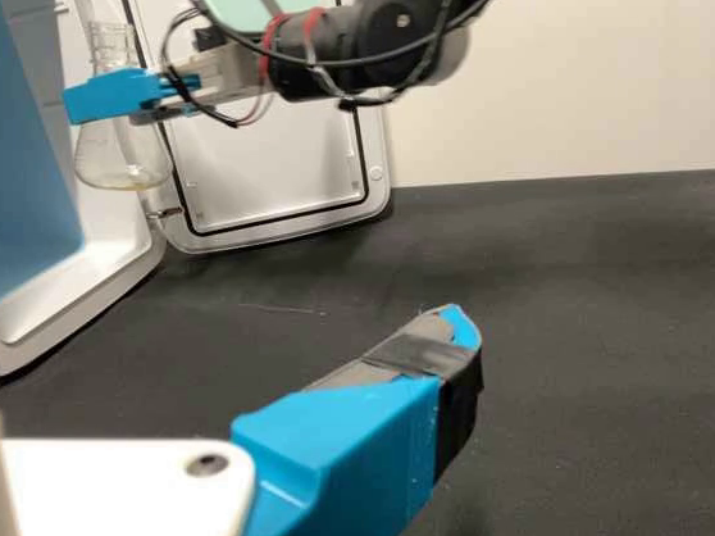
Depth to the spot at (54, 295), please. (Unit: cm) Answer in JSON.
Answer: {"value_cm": 51.3}
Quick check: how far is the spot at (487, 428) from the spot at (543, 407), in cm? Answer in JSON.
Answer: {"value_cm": 3.7}
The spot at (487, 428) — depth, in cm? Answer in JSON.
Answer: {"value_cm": 31.6}
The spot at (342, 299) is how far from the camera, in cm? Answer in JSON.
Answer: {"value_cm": 48.9}
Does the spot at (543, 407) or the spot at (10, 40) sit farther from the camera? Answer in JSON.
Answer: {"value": "spot at (10, 40)"}
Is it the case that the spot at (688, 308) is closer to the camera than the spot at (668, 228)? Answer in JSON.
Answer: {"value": true}
